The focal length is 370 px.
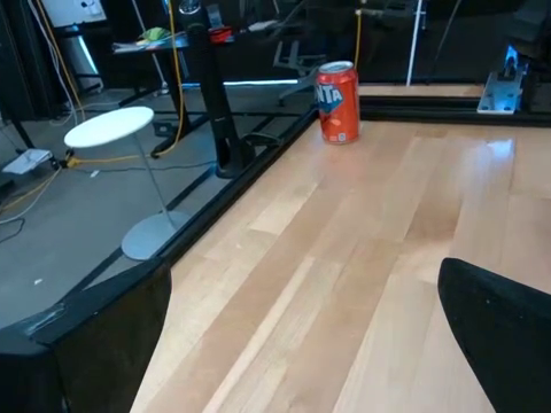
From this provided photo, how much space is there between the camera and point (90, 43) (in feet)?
16.147

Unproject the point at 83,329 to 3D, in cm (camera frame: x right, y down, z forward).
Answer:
(-3.5, 2.2, 6.5)

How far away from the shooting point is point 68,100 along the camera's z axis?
4849 mm

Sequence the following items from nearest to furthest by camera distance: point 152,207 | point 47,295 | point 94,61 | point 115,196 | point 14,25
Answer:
point 47,295 < point 152,207 < point 115,196 < point 14,25 < point 94,61

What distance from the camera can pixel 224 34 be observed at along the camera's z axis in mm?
2509

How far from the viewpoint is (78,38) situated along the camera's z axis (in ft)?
16.163

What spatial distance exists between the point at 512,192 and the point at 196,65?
2254mm

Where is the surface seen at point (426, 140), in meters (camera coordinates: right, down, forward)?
(0.240, -0.105, 0.604)

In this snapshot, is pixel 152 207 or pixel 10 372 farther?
pixel 152 207

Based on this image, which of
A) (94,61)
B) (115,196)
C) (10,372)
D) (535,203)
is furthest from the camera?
(94,61)

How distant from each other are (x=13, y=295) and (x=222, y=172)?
1.454 metres

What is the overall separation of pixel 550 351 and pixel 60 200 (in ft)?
10.663

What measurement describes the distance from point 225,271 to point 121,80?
546.4 centimetres

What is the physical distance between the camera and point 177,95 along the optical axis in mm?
3452

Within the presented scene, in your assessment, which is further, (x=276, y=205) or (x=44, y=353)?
(x=276, y=205)

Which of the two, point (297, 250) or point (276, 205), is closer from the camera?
point (297, 250)

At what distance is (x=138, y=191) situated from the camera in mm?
2694

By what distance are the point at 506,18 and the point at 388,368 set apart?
953 millimetres

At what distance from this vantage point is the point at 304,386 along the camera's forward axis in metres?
0.299

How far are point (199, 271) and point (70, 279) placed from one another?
74.35 inches

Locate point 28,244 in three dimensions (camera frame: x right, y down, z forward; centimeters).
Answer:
(-163.7, 25.5, 236.6)

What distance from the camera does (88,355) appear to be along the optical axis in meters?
0.066

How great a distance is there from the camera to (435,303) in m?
0.345
